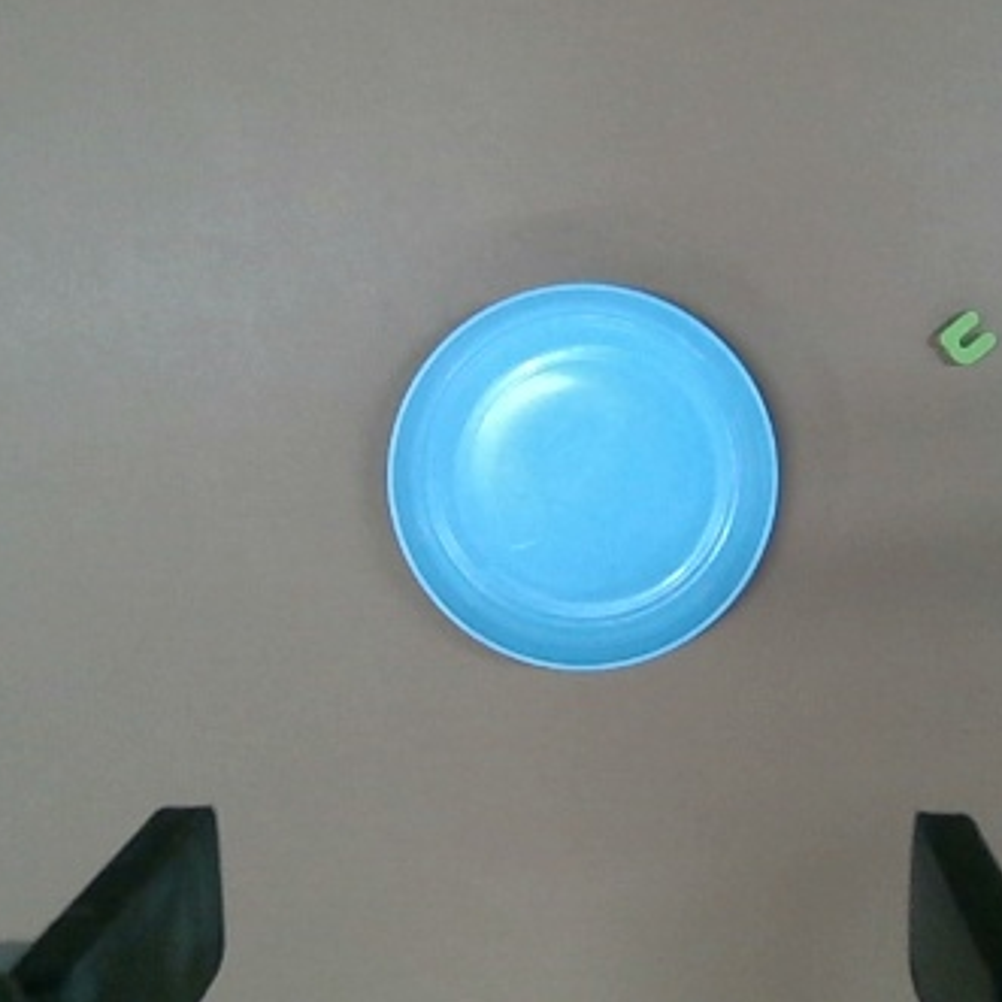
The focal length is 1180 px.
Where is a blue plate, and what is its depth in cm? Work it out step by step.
Pixel: (585, 476)
Edges: (388, 478), (779, 478)
Size in pixels = 779 − 388 = 391 px
Physical size ≈ 20.0 cm
Depth = focal length × physical size ÷ size in pixels = 1180 × 20.0 ÷ 391 = 60.4 cm
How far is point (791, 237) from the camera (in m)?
0.617
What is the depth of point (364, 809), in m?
0.639
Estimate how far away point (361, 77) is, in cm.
60.3
